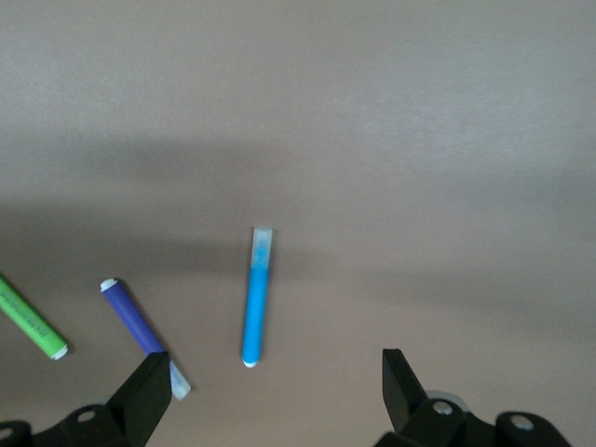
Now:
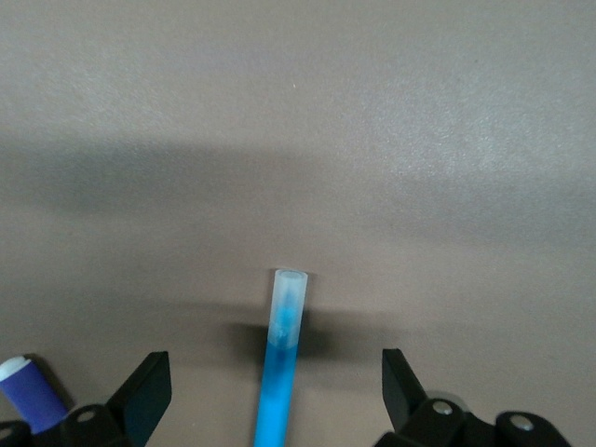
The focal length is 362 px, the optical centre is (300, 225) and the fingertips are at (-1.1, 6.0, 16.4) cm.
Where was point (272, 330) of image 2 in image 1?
[253, 261]
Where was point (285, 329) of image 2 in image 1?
[260, 260]
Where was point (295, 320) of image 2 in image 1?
[266, 256]
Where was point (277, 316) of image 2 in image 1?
[256, 253]
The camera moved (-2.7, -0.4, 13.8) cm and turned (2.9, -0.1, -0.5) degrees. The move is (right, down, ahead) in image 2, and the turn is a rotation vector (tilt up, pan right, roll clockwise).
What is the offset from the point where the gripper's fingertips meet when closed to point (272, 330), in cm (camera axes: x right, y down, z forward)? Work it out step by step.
Same point in image 1: (253, 261)
Lens distortion: small
Without the rotation = (253, 261) rotated by (-2.9, 0.1, 0.5) degrees = (253, 279)
Shift in y = 279 − 330 = -51 px
Pixels from centre = 279 − 225 = 54 px
Depth = (focal length × move down − pixels from centre × move ahead) / shift = (362 × (-0.4) − 54 × 13.8) / (-51) = (-144.8 − 745.2) / (-51) = -890 / (-51) = 17.5 cm
Right of the camera = (x − centre x) × depth / focal length = (272 − 300) × 17.5 / 362 = -1.4 cm
Down from the camera = (y − centre y) × depth / focal length = (330 − 225) × 17.5 / 362 = 5.1 cm
Offset = (right, down, depth) − fingertips = (-1.4, 5.1, 17.5) − (-1.1, 6.0, 16.4) = (-0.3, -0.9, 1.1) cm
Between the fingers? maybe
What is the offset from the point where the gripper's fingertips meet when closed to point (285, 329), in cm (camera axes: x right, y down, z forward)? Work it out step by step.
Same point in image 1: (260, 260)
Lens distortion: small
Without the rotation = (260, 260) rotated by (-2.9, 0.1, 0.5) degrees = (260, 278)
Shift in y = 278 − 329 = -51 px
Pixels from centre = 278 − 225 = 53 px
Depth = (focal length × move down − pixels from centre × move ahead) / shift = (362 × (-0.4) − 53 × 13.8) / (-51) = (-144.8 − 731.4) / (-51) = -876.2 / (-51) = 17.2 cm
Right of the camera = (x − centre x) × depth / focal length = (285 − 300) × 17.2 / 362 = -0.7 cm
Down from the camera = (y − centre y) × depth / focal length = (329 − 225) × 17.2 / 362 = 4.9 cm
Offset = (right, down, depth) − fingertips = (-0.7, 4.9, 17.2) − (-1.1, 6.0, 16.4) = (0.4, -1.1, 0.8) cm
Between the fingers? maybe
